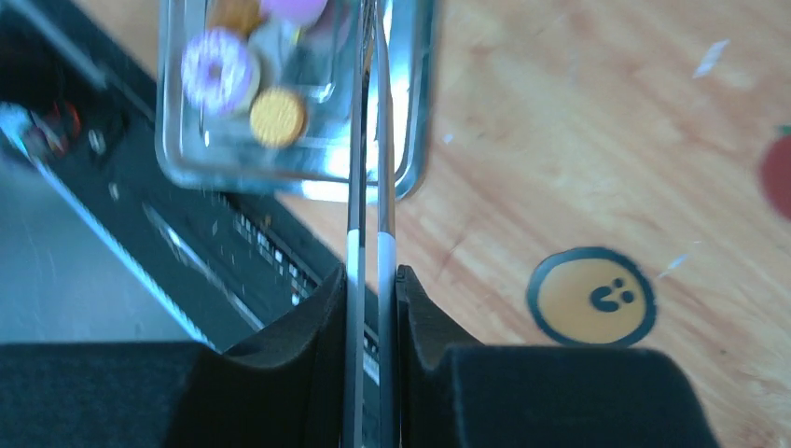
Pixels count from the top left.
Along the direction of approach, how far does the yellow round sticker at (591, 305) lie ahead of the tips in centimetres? roughly 6.7 cm
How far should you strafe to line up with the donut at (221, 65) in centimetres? left: 13.9 cm
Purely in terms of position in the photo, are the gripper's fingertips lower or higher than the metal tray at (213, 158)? lower
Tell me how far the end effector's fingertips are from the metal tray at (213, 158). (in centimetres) roughly 29.3 cm
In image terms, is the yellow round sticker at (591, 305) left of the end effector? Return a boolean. false
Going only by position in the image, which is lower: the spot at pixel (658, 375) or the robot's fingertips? the spot at pixel (658, 375)
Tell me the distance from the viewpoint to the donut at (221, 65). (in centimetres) roughly 33.7 cm
